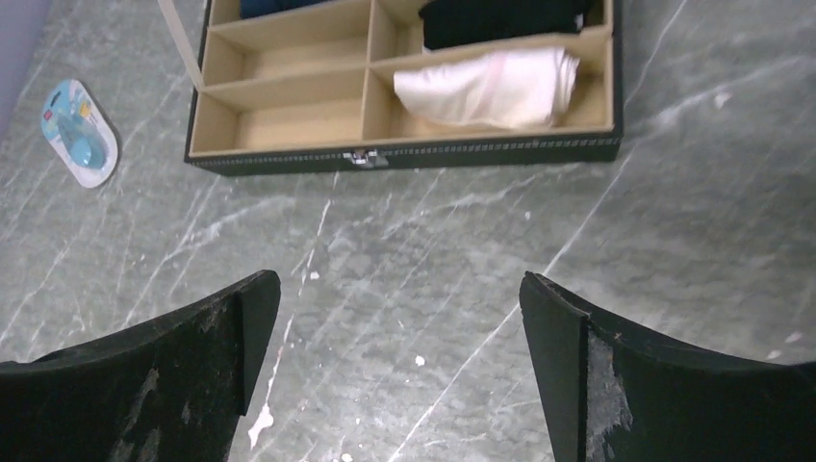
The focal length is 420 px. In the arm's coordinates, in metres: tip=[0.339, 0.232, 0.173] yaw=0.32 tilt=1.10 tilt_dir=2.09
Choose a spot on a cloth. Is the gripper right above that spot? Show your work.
Cloth: at (505, 90)
Where the gripper would land: (489, 296)
Offset right in the picture ≈ 0.025 m
Offset up in the picture ≈ 0.127 m
Picture right, in the arm's axes = (cos(yaw), sin(yaw)) = (cos(0.32), sin(0.32)) = (0.949, 0.315)
Picture up, in the arm's axes = (-sin(yaw), cos(yaw)) = (-0.315, 0.949)
Move = offset right × picture right + offset up × picture up = 0.025 × (0.949, 0.315) + 0.127 × (-0.315, 0.949) = (-0.016, 0.128) m
Goal = tip + move = (0.339, 0.232) + (-0.016, 0.128) = (0.323, 0.360) m
Distance to move = √((-0.016)² + 0.128²) = 0.129 m
Lined up (within 0.02 m)? 0.129 ≥ 0.02, so no
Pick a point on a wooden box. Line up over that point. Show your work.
Wooden box: at (298, 111)
Where the gripper would land: (489, 296)
Offset right in the picture ≈ -0.163 m
Offset up in the picture ≈ 0.164 m
Picture right, in the arm's axes = (cos(yaw), sin(yaw)) = (cos(0.32), sin(0.32)) = (0.949, 0.315)
Picture up, in the arm's axes = (-sin(yaw), cos(yaw)) = (-0.315, 0.949)
Move = offset right × picture right + offset up × picture up = -0.163 × (0.949, 0.315) + 0.164 × (-0.315, 0.949) = (-0.206, 0.104) m
Goal = tip + move = (0.339, 0.232) + (-0.206, 0.104) = (0.133, 0.336) m
Distance to move = √((-0.206)² + 0.104²) = 0.231 m
Lined up before moving (within 0.02 m)? 0.231 ≥ 0.02, so no
